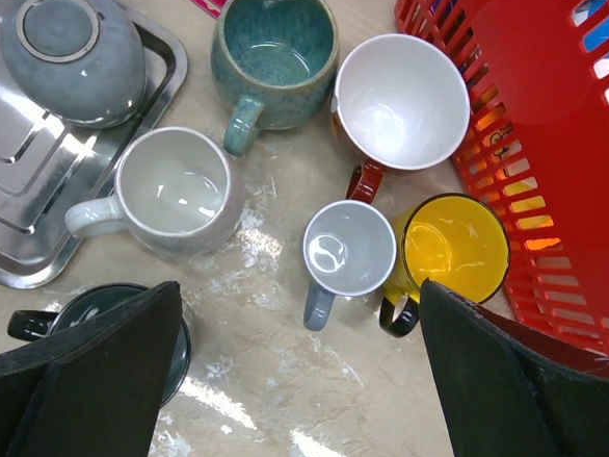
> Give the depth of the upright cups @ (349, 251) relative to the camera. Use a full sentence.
The distance from the camera to the upright cups @ (349, 251) is 35.6 cm.
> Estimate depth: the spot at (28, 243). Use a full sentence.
From where the picture was taken, the spot at (28, 243) is about 33.8 cm away.
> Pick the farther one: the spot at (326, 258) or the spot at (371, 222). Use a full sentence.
As for the spot at (326, 258) and the spot at (371, 222), the farther away is the spot at (326, 258).
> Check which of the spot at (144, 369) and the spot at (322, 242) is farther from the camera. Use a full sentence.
Of the spot at (144, 369) and the spot at (322, 242), the one with the larger depth is the spot at (322, 242).
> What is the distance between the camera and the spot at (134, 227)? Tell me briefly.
The depth of the spot at (134, 227) is 27.7 cm.
